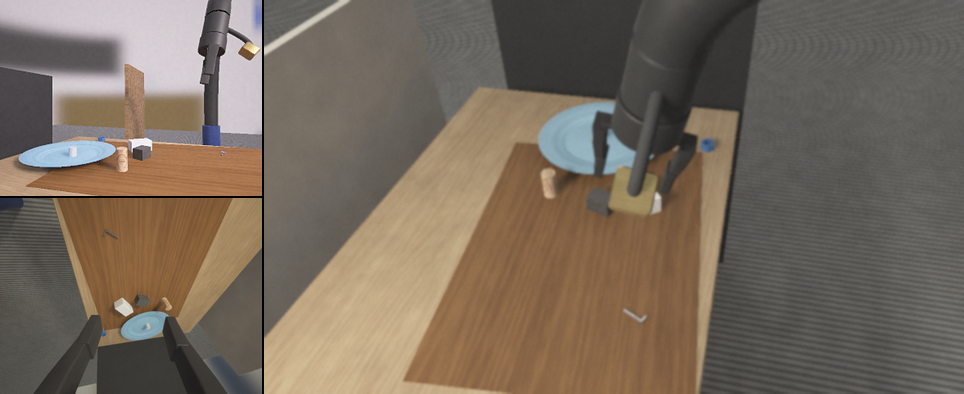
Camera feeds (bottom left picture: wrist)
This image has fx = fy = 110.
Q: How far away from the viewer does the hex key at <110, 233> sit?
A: 241 mm, roughly.
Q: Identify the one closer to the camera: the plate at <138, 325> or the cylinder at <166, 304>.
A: Pretty sure it's the cylinder.
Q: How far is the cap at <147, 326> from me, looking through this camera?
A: It's roughly 514 mm from the lens.
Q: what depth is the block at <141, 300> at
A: Looks like 374 mm.
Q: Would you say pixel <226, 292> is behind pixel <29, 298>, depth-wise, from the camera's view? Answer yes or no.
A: No
